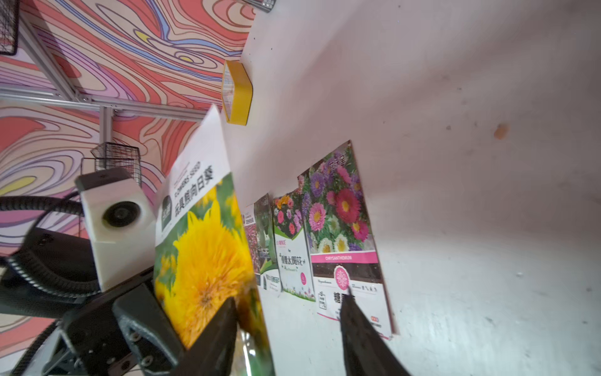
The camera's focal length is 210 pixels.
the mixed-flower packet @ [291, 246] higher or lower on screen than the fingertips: Higher.
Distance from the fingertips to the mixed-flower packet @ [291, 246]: 24.9 centimetres.
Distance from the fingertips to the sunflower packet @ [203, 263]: 5.0 centimetres.
